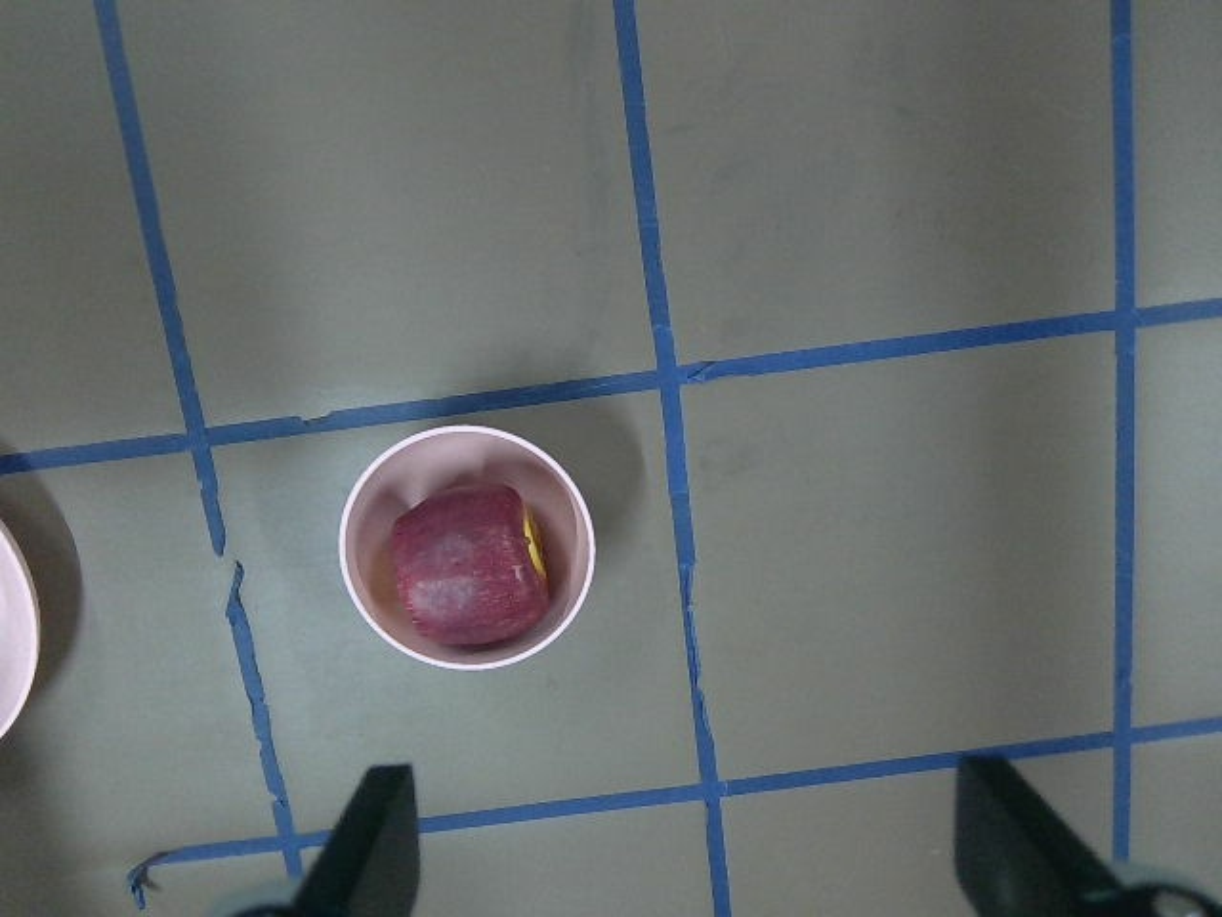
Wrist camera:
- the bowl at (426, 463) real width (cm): 12.0
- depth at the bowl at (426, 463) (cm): 45.8
